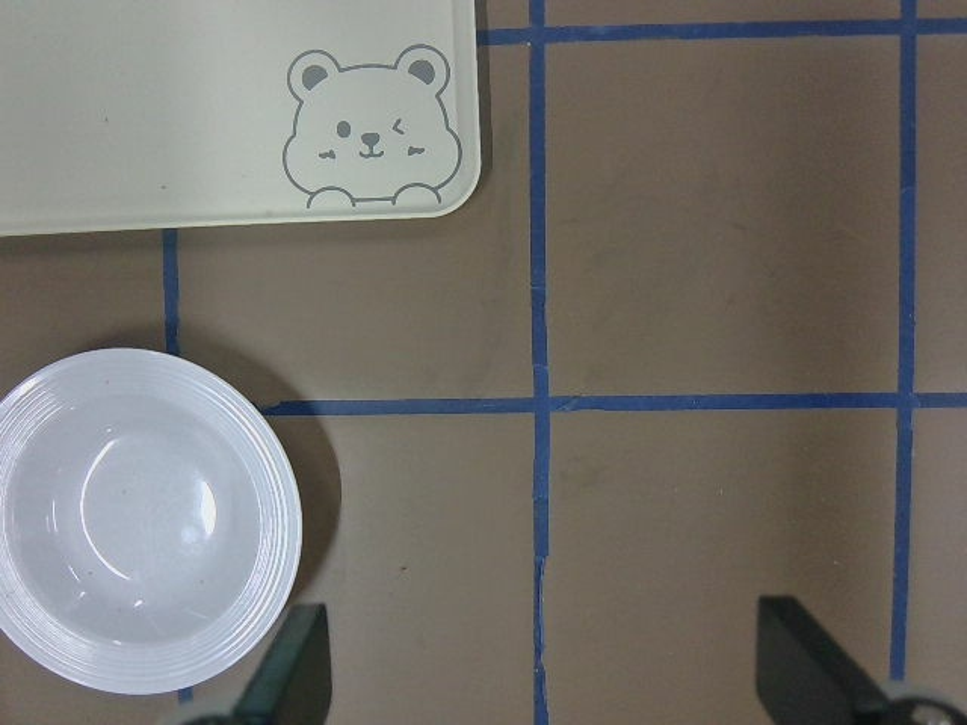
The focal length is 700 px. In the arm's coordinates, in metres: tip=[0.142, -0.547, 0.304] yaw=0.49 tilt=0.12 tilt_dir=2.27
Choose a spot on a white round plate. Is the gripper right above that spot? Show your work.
White round plate: pixel (153, 514)
Where the gripper would land: (519, 453)
Error right in the image ≈ -0.247 m
Error up in the image ≈ -0.035 m
Image right, in the arm's axes = (cos(yaw), sin(yaw)) = (cos(0.49), sin(0.49)) = (0.882, 0.471)
Image up, in the arm's axes = (-sin(yaw), cos(yaw)) = (-0.471, 0.882)
Move = error right · image right + error up · image up = -0.247 · (0.882, 0.471) + (-0.035) · (-0.471, 0.882) = (-0.201, -0.147) m
Target = tip + move = (0.142, -0.547) + (-0.201, -0.147) = (-0.059, -0.694) m
Length of the move = √((-0.201)² + (-0.147)²) = 0.249 m
Lined up (within 0.02 m)? 0.249 ≥ 0.02, so no
